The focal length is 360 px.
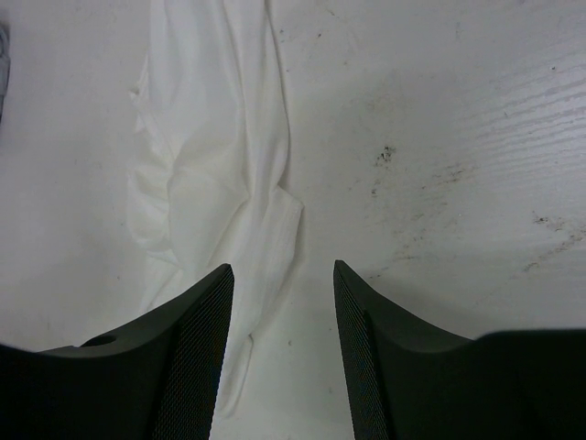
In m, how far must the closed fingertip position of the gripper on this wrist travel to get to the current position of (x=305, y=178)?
0.064

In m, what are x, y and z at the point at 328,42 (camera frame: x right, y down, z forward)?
(0.017, -0.093, 0.185)

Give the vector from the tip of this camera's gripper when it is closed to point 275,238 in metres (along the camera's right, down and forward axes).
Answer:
(-0.006, -0.010, 0.060)

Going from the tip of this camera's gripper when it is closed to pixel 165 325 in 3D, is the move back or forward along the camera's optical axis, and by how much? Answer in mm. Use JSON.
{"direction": "back", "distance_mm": 64}

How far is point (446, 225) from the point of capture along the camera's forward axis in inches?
6.01

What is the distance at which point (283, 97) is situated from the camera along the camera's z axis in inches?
7.98

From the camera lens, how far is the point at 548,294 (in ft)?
0.432

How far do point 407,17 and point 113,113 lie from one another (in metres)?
0.264

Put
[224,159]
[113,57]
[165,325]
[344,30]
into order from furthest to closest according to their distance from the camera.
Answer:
1. [113,57]
2. [224,159]
3. [344,30]
4. [165,325]

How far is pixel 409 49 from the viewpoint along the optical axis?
0.523ft

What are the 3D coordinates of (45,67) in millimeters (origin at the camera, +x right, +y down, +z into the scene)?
(-283, -177, 404)

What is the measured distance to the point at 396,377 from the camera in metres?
0.057

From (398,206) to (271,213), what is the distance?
7.6 cm

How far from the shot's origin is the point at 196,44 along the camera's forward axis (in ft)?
0.805

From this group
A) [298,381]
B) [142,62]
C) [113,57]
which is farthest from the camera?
[113,57]

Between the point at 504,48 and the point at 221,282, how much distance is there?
0.139 metres

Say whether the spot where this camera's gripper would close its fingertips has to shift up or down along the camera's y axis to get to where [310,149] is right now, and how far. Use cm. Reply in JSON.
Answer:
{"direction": "up", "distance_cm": 5.8}

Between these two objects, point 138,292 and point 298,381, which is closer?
point 298,381

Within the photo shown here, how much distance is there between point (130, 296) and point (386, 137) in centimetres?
25.3

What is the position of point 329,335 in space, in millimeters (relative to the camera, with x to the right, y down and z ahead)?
(18, 59, 189)

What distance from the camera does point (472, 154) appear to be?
14.6cm

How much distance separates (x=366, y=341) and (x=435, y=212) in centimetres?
9.2

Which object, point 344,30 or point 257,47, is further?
point 257,47

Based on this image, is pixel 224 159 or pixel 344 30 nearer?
pixel 344 30

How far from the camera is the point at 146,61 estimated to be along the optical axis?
283mm

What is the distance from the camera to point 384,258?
0.557 ft

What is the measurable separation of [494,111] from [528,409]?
138mm
